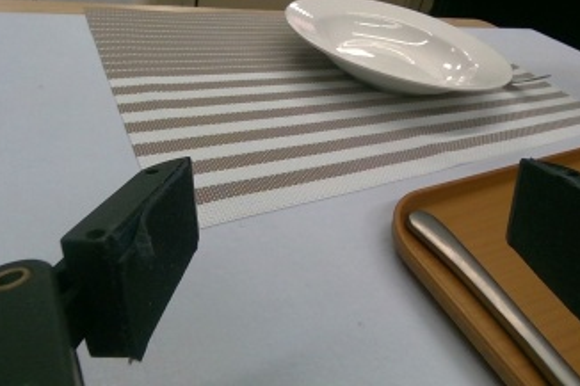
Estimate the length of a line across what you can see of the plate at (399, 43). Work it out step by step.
Actual size ≈ 19.8 cm
Edges: (284, 11), (504, 85)
Size in the image = √((504 - 284)² + (85 - 11)²) = 232 px
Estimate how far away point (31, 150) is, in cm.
19.4
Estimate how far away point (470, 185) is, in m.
0.231
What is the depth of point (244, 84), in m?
0.296
